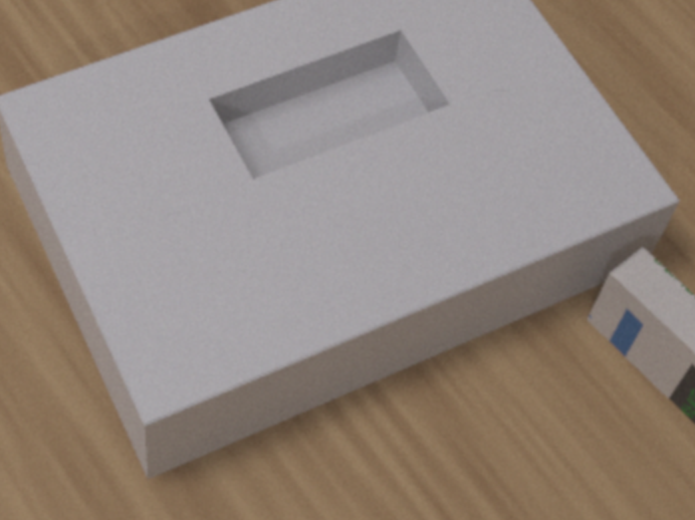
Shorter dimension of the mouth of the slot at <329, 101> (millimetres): 26
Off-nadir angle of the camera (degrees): 30
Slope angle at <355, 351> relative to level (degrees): 90
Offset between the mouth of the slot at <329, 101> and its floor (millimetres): 13
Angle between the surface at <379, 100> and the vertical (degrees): 90
